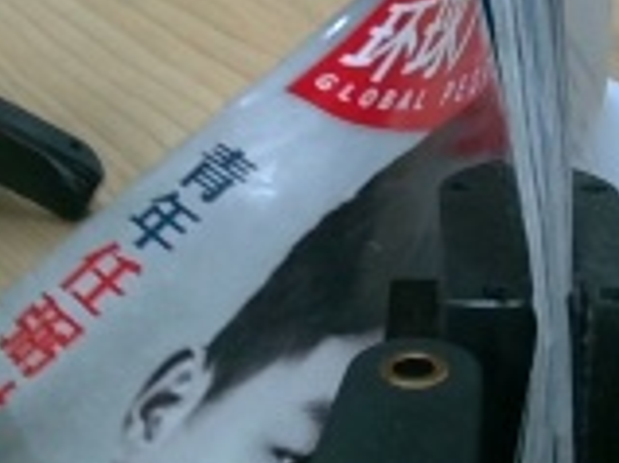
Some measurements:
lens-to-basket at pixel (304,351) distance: no basket in this image
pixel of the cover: (208,297)
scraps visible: no
